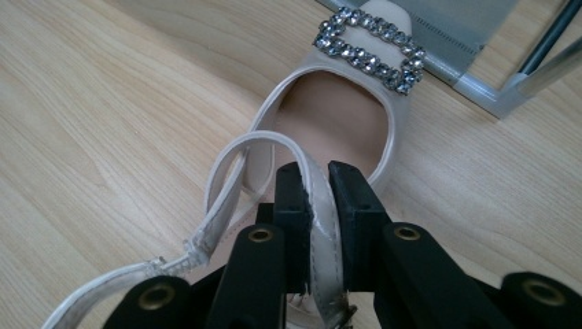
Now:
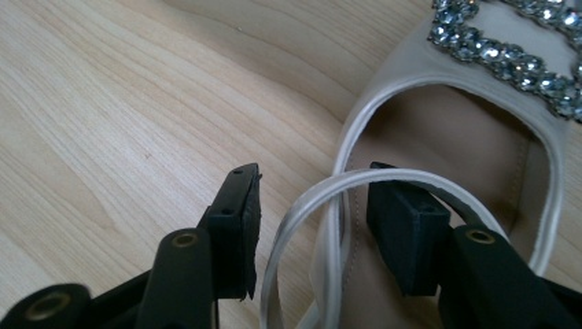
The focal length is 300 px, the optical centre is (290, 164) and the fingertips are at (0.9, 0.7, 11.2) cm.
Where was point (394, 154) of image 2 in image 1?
[303, 121]
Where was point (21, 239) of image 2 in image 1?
[30, 195]
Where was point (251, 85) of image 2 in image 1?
[215, 85]
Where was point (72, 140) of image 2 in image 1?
[79, 122]
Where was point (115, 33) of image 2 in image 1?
[120, 49]
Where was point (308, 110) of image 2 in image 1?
[254, 101]
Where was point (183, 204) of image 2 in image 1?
[159, 167]
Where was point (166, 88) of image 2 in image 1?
[154, 86]
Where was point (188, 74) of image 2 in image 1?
[170, 77]
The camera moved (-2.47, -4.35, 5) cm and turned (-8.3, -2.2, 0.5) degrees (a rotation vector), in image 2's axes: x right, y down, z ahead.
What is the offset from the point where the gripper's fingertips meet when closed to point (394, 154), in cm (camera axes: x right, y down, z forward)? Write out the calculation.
Match in image 1: (303, 121)
Lens distortion: small
Corrected for the turn = (303, 121) rotated by (8.3, 2.2, -0.5) degrees = (315, 75)
Shift in x = 315 - 394 = -79 px
Pixels from centre = 315 - 290 = 25 px
Depth = (focal length * move right - pixels from centre * move ahead) / shift = (300 * (-2.47) - 25 * 5) / (-79) = (-741 - 125) / (-79) = -866 / (-79) = 11.0 cm
Right of the camera = (x - centre x) * depth / focal length = (394 - 290) * 11.0 / 300 = 3.8 cm
Down from the camera = (y - centre y) * depth / focal length = (154 - 164) * 11.0 / 300 = -0.4 cm
Offset = (right, down, depth) - fingertips = (3.8, -0.4, 11.0) - (0.9, 0.7, 11.2) = (2.9, -1.1, -0.2) cm
If I closed now, would that point be between the fingertips? maybe
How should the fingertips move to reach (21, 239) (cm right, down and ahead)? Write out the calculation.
Match in image 1: (30, 195)
Lens distortion: small
Corrected for the turn = (30, 195) rotated by (8.3, 2.2, -0.5) degrees = (51, 153)
Shift in y = 153 - 239 = -86 px
Pixels from centre = 153 - 164 = -11 px
Depth = (focal length * move down - pixels from centre * move ahead) / shift = (300 * (-4.35) - (-11) * 5) / (-86) = (-1305 - (-55)) / (-86) = -1250 / (-86) = 14.5 cm
Right of the camera ~ -13.2 cm
Down from the camera ~ 3.6 cm
Offset = (right, down, depth) - fingertips = (-13.2, 3.6, 14.5) - (0.9, 0.7, 11.2) = (-14.1, 2.9, 3.3) cm
If I closed now, would that point be between the fingertips? no
